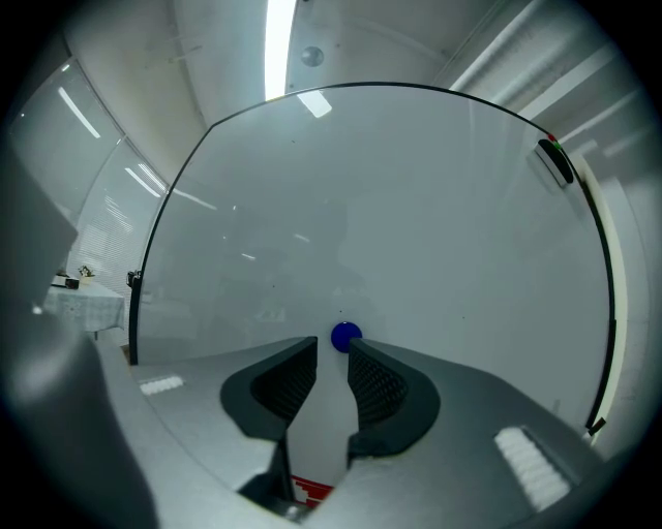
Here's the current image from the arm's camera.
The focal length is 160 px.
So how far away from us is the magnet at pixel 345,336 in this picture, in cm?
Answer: Somewhere near 14.4cm.
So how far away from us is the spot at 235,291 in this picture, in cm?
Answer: Somewhere near 18.5cm.
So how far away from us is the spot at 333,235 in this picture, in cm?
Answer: Somewhere near 17.8cm.
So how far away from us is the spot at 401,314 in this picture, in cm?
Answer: Somewhere near 14.3cm.
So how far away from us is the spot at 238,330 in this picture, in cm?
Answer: Somewhere near 17.1cm.
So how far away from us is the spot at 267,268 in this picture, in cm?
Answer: Somewhere near 18.4cm.
